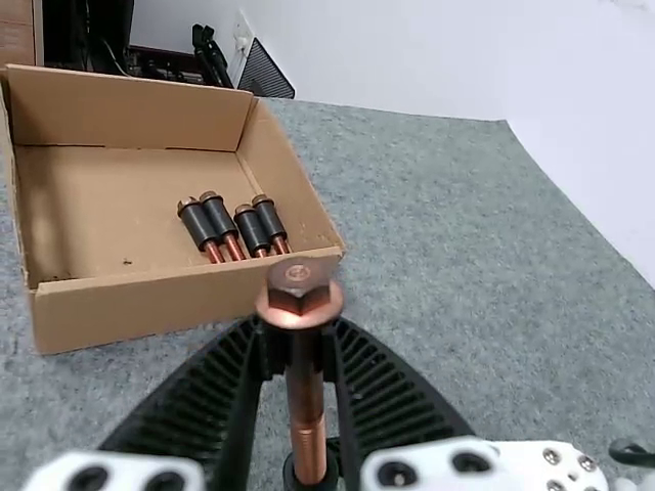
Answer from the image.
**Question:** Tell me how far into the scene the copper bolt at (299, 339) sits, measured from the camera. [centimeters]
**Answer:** 11.6 centimeters

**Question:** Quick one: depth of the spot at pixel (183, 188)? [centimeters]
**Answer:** 42.1 centimeters

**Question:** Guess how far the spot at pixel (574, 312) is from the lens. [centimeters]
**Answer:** 46.8 centimeters

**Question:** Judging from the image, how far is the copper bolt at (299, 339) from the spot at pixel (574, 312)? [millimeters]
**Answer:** 444 millimeters

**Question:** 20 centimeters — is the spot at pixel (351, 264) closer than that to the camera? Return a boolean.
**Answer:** false

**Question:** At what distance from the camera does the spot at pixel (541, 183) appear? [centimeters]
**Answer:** 63.6 centimeters

